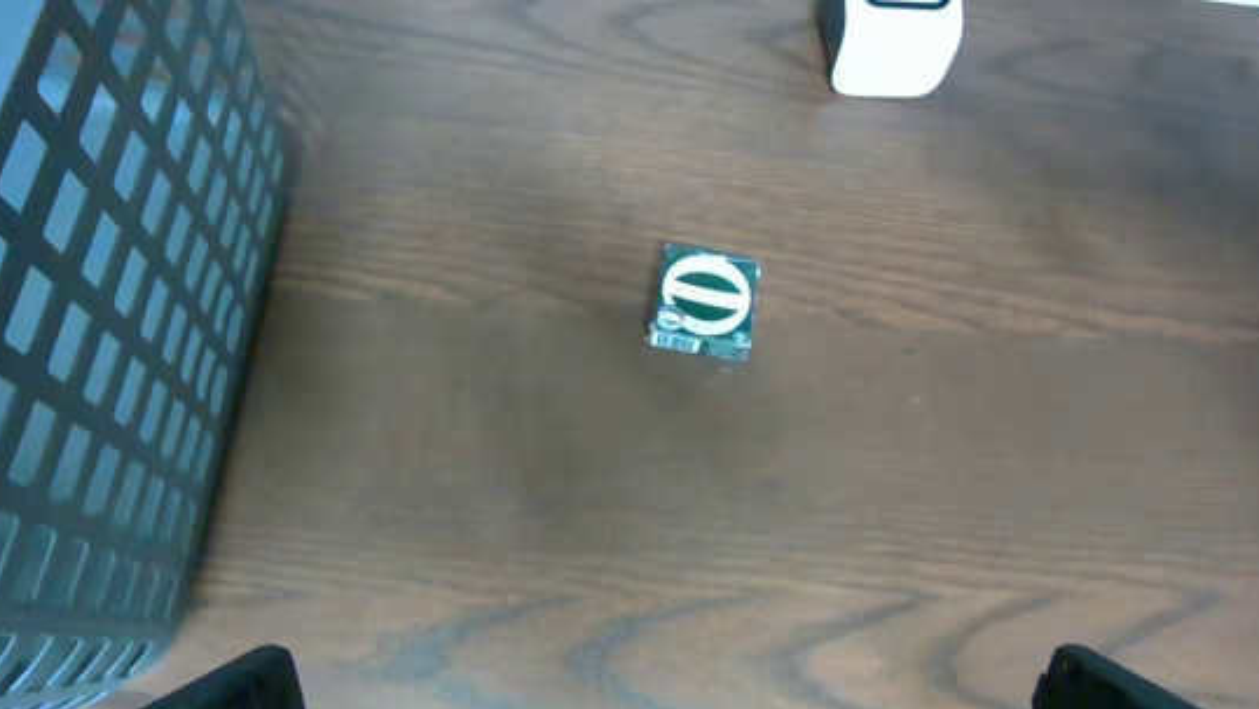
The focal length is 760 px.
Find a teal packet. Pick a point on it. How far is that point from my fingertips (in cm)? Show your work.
Where the fingertips would meet: at (654, 690), depth ≈ 9.5 cm
Teal packet: at (700, 324), depth ≈ 47.6 cm
Ahead = object depth - fingertip depth = 47.6 - 9.5 = 38.1 cm
Right of the fingertips ≈ 2.5 cm
Down from the fingertips ≈ -9.4 cm
Total distance = √(ahead² + right² + down²) = √(38.1² + 2.5² + (-9.4)²) = 39.3 cm
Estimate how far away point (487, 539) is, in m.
0.438
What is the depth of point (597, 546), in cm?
44.5
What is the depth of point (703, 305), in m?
0.480
